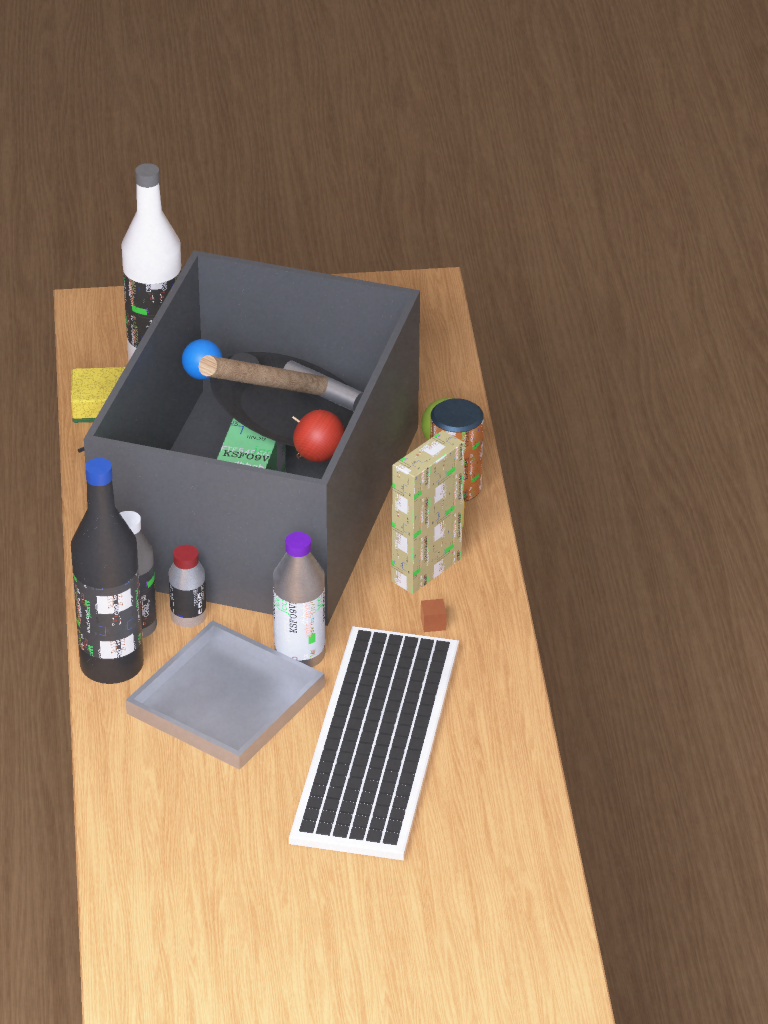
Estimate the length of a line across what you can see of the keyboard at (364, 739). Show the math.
True size ≈ 13.0 cm
Edge pixels: (322, 728), (429, 756)
Size in the image = √((429 − 322)² + (756 − 728)²) = 111 px
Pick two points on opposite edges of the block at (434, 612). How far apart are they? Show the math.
True size ≈ 3.7 cm
Edge pixels: (434, 599), (434, 630)
Size in the image = 630 − 599 = 31 px
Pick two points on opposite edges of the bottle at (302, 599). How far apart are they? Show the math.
True size ≈ 6.0 cm
Edge pixels: (273, 599), (324, 599)
Size in the image = 324 − 273 = 51 px
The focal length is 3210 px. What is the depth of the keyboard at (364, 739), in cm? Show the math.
Depth = focal length × true size / size in the image = 3210 × 13.0 / 111 = 375.9 cm
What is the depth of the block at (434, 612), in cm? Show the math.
Depth = focal length × true size / size in the image = 3210 × 3.7 / 31 = 383.1 cm
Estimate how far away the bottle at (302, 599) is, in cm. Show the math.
Depth = focal length × true size / size in the image = 3210 × 6.0 / 51 = 377.6 cm
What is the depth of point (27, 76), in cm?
609.1
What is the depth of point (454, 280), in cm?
441.2
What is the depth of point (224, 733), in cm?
372.2
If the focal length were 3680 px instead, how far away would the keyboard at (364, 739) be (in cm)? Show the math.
Depth = focal length × true size / size in the image = 3680 × 13.0 / 111 = 431.0 cm
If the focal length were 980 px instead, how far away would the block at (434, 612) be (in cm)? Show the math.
Depth = focal length × true size / size in the image = 980 × 3.7 / 31 = 117.0 cm
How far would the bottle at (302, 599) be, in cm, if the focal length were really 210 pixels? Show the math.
Depth = focal length × true size / size in the image = 210 × 6.0 / 51 = 24.7 cm
